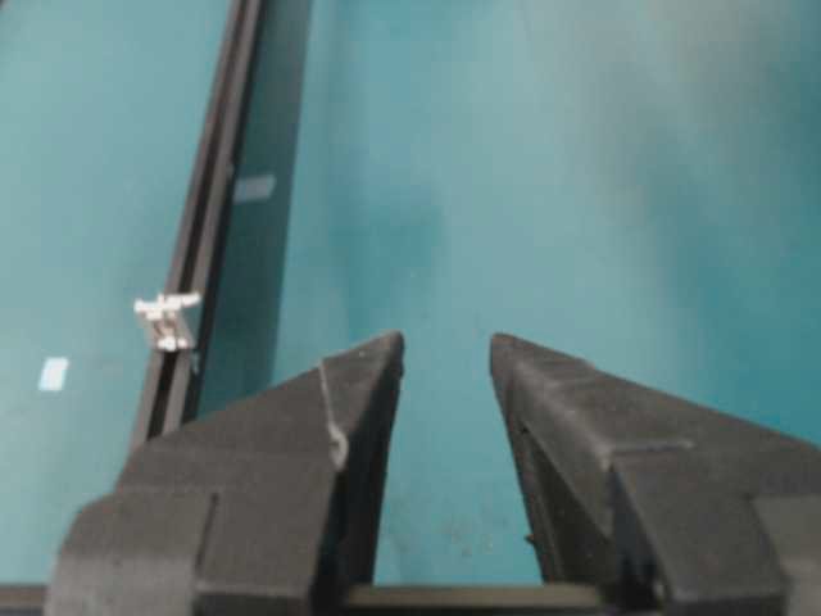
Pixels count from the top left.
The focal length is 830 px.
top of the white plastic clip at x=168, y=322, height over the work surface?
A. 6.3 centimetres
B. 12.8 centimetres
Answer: A. 6.3 centimetres
